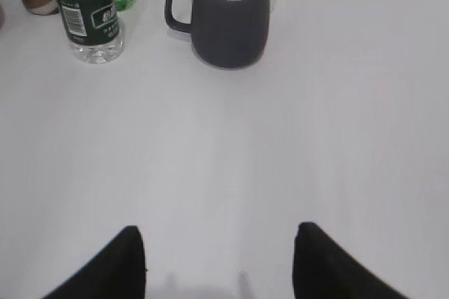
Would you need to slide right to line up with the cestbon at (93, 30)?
No

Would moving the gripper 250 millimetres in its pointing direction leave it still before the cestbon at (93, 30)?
Yes

